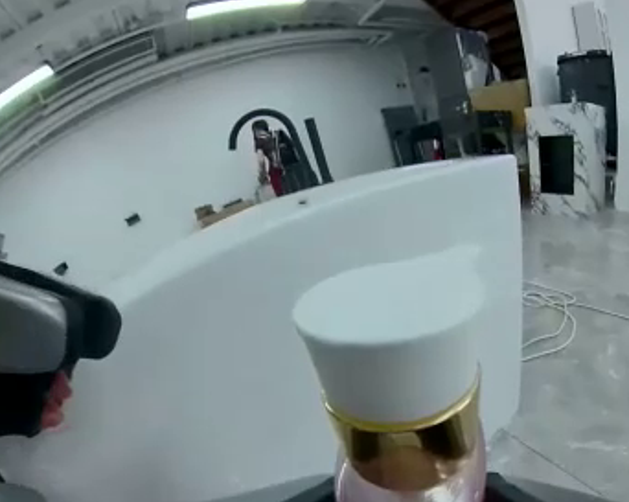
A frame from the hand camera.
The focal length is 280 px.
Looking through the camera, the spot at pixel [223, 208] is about 3860 mm away.
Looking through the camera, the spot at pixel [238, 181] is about 3899 mm away.
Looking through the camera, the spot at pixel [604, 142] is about 1335 mm away.
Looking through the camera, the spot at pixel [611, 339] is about 476 mm away.
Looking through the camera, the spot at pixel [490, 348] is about 367 mm away.
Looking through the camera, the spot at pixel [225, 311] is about 225 mm away.
